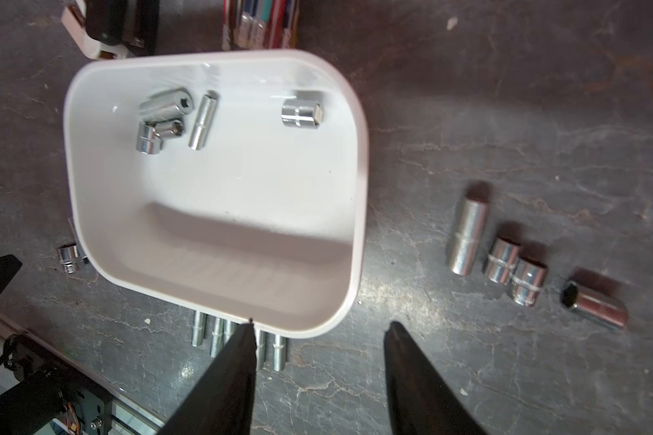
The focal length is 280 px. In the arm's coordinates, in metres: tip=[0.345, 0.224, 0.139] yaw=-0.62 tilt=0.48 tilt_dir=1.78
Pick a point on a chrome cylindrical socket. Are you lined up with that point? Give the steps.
Chrome cylindrical socket: at (585, 301)
Going straight down, the gripper lands at: (361, 262)
Gap right in the image ≈ 0.123 m
Gap up in the image ≈ -0.025 m
Image right, in the arm's axes = (cos(yaw), sin(yaw)) = (cos(-0.62), sin(-0.62)) = (0.814, -0.581)
Image up, in the arm's axes = (-sin(yaw), cos(yaw)) = (0.581, 0.814)
Move = gap right · image right + gap up · image up = 0.123 · (0.814, -0.581) + (-0.025) · (0.581, 0.814) = (0.086, -0.092) m
Goal = tip + move = (0.345, 0.224) + (0.086, -0.092) = (0.431, 0.132) m
Length of the move = √(0.086² + (-0.092)²) = 0.126 m
Lined up (within 0.02 m)? 0.126 ≥ 0.02, so no
